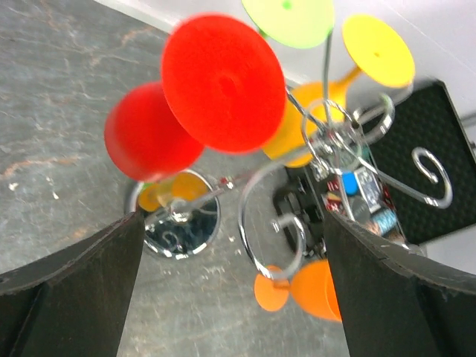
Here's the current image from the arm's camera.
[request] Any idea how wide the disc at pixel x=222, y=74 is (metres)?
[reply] 0.072 metres
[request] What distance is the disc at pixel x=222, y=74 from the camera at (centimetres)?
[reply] 16.8 centimetres
